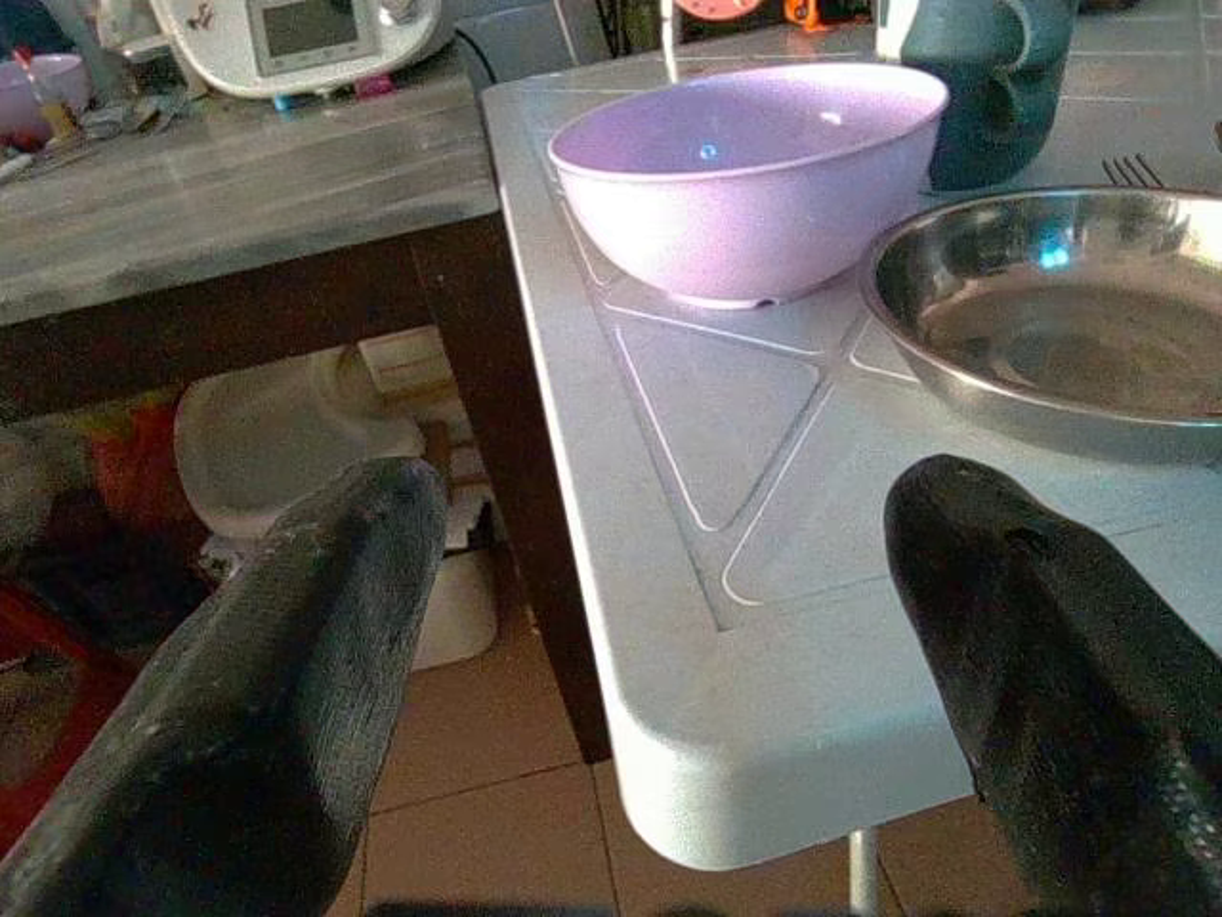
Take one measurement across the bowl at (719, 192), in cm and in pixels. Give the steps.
True size ≈ 12.1 cm
Opposite edges: (578, 221), (931, 150)
Size in pixels = sqrt((931 - 578)^2 + (221 - 150)^2) = 360 px
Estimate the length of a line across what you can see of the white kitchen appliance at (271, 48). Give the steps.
True size ≈ 24.4 cm
Opposite edges: (180, 48), (438, 48)
Size in pixels = 438 - 180 = 258 px
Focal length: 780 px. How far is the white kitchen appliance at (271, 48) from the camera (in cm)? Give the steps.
Depth = focal length * true size / size in pixels = 780 * 24.4 / 258 = 73.8 cm
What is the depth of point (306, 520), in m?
0.076
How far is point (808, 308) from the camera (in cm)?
28.5
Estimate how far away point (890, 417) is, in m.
0.232
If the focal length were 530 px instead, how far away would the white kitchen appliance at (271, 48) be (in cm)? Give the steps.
Depth = focal length * true size / size in pixels = 530 * 24.4 / 258 = 50.1 cm
